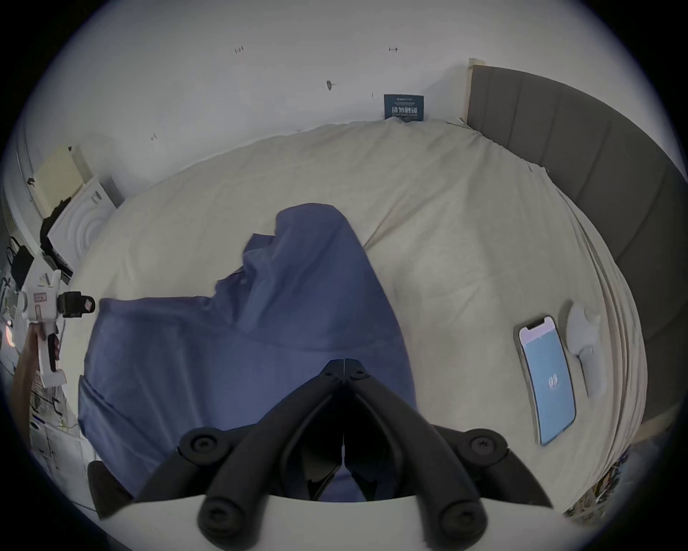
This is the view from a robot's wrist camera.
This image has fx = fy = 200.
Which is nearest the camera out of pixel x=517, y=341 and pixel x=445, y=256?
[a] pixel x=445, y=256
[b] pixel x=517, y=341

b

Which is nearest the camera out of pixel x=210, y=225 and pixel x=519, y=220?
[a] pixel x=519, y=220
[b] pixel x=210, y=225

a

Which is nearest the camera out of pixel x=262, y=234 and pixel x=431, y=280?
[a] pixel x=262, y=234
[b] pixel x=431, y=280

b

Estimate the distance between the camera and pixel x=373, y=200.
[a] 0.285 m
[b] 0.066 m
[c] 0.594 m
[d] 0.137 m

a

What is the distance between pixel x=445, y=256 and pixel x=517, y=341, measured point to point?
[a] 0.076 m
[b] 0.128 m

b

